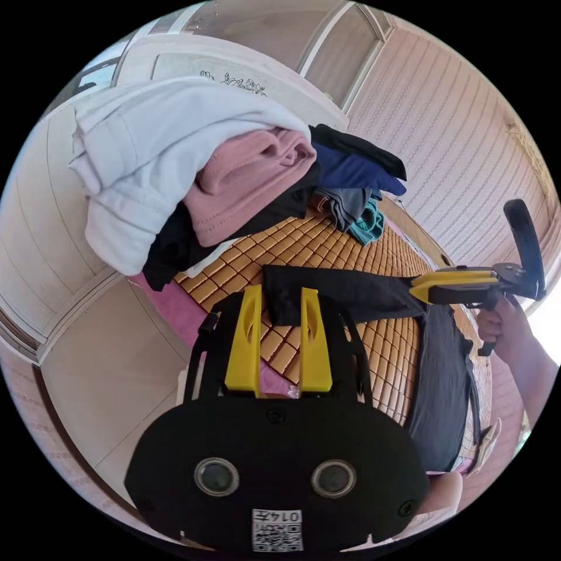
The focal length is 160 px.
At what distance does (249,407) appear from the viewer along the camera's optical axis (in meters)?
0.048

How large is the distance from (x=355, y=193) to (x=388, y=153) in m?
0.138

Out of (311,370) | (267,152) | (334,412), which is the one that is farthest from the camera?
(267,152)

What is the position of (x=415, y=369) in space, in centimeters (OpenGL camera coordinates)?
(27.2, -17.2, -24.9)

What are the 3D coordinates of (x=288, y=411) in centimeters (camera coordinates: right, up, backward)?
(0.2, -4.3, -4.7)

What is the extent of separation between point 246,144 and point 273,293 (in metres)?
0.183

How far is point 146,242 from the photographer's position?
6.5 centimetres

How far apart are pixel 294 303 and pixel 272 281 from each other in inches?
1.85

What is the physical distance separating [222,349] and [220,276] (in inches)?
6.79

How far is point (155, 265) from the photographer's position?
11.9 cm

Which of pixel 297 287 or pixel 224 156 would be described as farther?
pixel 297 287

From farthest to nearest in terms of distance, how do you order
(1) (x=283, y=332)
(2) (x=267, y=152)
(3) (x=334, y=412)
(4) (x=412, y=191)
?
(4) (x=412, y=191)
(1) (x=283, y=332)
(2) (x=267, y=152)
(3) (x=334, y=412)

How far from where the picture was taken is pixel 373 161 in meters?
0.290

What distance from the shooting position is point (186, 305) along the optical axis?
0.632 feet

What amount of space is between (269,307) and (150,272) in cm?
15.0

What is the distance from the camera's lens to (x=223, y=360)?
0.068 m

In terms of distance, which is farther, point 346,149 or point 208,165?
point 346,149

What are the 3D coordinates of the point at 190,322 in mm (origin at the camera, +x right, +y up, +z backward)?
(-119, -47, -188)

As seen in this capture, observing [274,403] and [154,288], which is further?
[154,288]

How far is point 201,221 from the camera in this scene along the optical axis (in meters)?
0.090

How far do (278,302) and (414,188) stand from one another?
5.675 ft

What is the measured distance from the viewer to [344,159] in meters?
0.286

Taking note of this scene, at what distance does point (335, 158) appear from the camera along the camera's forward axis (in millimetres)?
283
